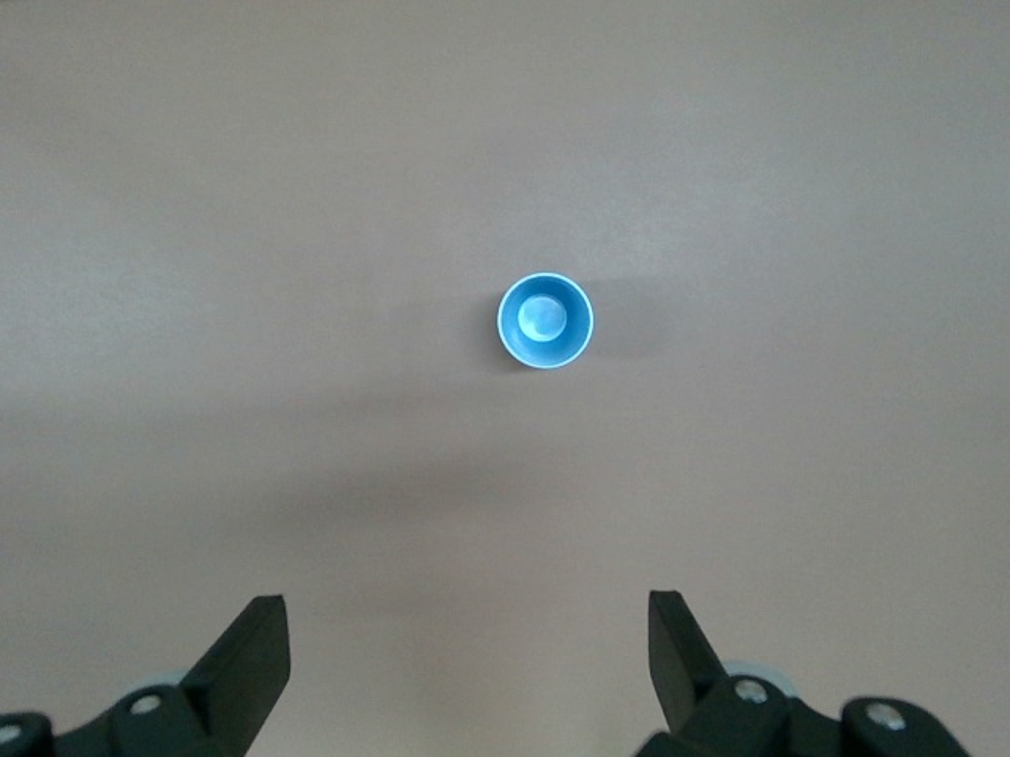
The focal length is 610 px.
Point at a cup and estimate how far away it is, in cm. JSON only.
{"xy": [546, 320], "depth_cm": 59.1}
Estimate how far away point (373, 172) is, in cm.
59.3
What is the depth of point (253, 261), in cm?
61.0
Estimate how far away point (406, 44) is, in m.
0.58
